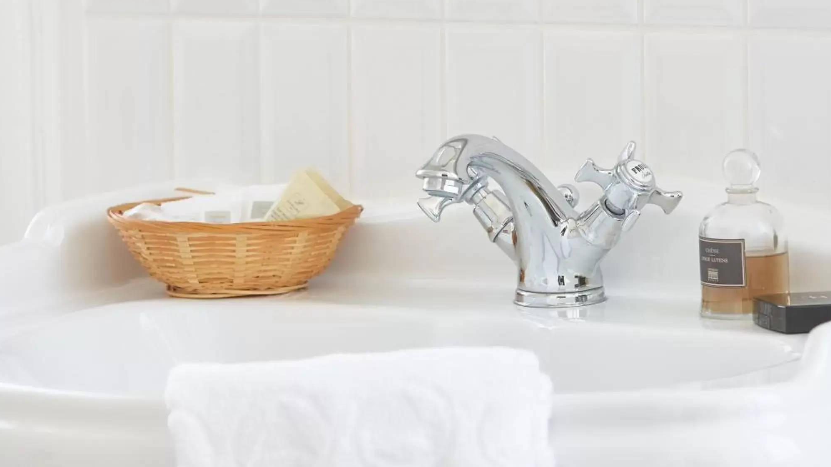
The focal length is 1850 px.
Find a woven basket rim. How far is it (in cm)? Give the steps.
Location: (224, 228)
Edges: (106, 215), (359, 215)
Apparent size = 359 - 106 = 253 px
True size ~ 19.0 cm
Depth = focal length * true size / apparent size = 1850 * 19.0 / 253 = 138.9 cm
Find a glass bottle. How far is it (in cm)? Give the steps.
Location: (741, 244)
Edges: (736, 318), (747, 150)
Apparent size = sqrt((747 - 736)**2 + (318 - 150)**2) = 168 px
True size ~ 11.7 cm
Depth = focal length * true size / apparent size = 1850 * 11.7 / 168 = 128.8 cm
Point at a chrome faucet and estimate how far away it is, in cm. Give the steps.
Location: (540, 213)
Edges: (415, 173), (618, 238)
Apparent size = sqrt((618 - 415)**2 + (238 - 173)**2) = 213 px
True size ~ 15.2 cm
Depth = focal length * true size / apparent size = 1850 * 15.2 / 213 = 132.0 cm
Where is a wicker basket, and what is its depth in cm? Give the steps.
Location: (232, 253)
Edges: (132, 253), (335, 250)
Apparent size = sqrt((335 - 132)**2 + (253 - 250)**2) = 203 px
True size ~ 15.0 cm
Depth = focal length * true size / apparent size = 1850 * 15.0 / 203 = 136.7 cm
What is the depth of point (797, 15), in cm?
136.0
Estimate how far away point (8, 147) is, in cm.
163.2
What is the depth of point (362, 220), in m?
1.46
